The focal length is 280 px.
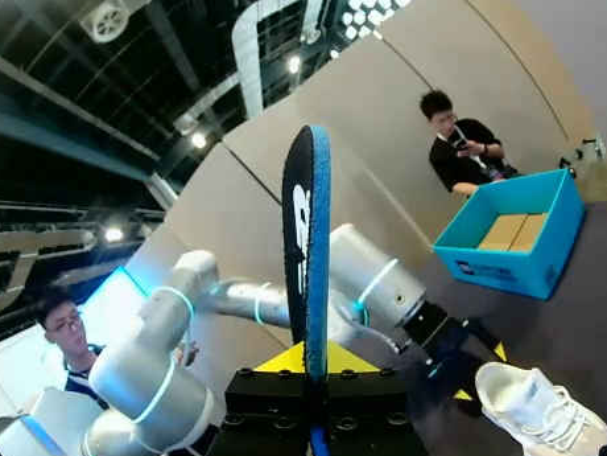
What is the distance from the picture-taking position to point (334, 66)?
5.801 feet

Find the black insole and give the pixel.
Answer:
[309, 259]

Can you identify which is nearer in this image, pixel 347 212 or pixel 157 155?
pixel 347 212

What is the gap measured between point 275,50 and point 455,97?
5088mm

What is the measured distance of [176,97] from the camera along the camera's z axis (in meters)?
4.964

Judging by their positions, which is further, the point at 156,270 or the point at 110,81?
the point at 110,81

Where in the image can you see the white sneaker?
(540, 415)

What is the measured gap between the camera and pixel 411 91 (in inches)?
69.22

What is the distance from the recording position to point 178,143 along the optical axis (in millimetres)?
5745

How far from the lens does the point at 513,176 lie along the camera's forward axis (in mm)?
1277

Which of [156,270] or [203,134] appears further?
[203,134]

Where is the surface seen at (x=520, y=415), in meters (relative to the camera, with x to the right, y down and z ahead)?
(0.278, 0.240, 0.212)

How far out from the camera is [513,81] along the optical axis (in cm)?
147.6

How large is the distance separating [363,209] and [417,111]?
0.842 meters

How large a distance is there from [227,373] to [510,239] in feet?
6.773

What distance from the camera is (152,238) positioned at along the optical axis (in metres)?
1.905

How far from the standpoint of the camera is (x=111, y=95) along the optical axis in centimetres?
343.1

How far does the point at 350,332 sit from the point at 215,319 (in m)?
1.805

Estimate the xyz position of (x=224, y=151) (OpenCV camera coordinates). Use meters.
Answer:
(-0.495, -0.482, 1.658)
